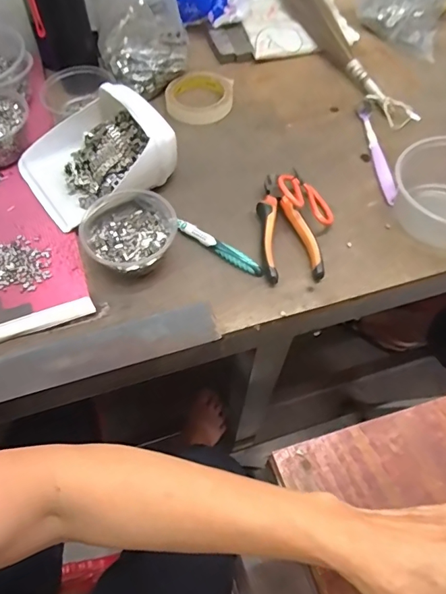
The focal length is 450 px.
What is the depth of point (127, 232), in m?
0.498
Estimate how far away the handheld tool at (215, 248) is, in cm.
52.6
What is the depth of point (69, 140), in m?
0.522
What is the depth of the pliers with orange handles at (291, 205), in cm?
53.3
